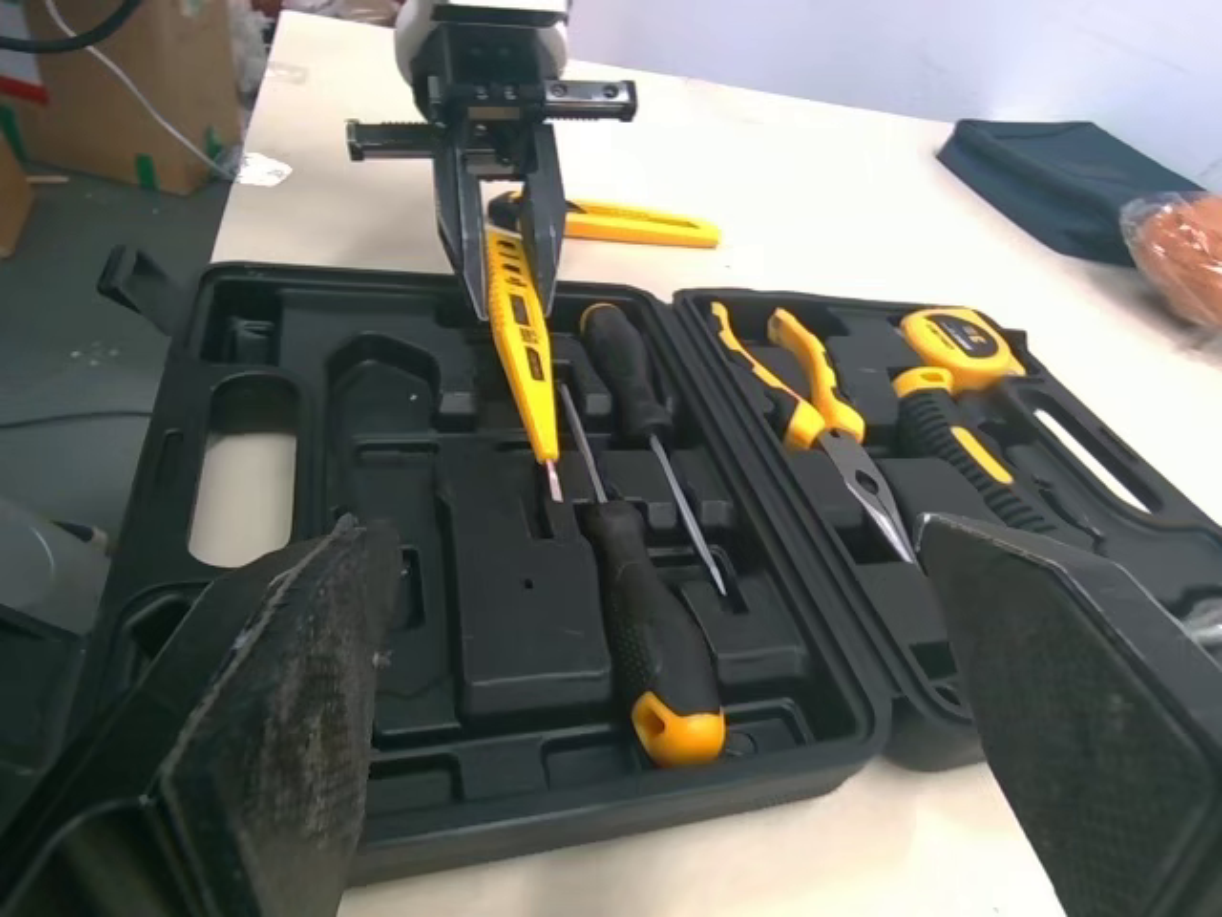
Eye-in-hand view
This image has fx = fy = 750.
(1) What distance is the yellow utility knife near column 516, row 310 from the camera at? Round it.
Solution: 27 centimetres
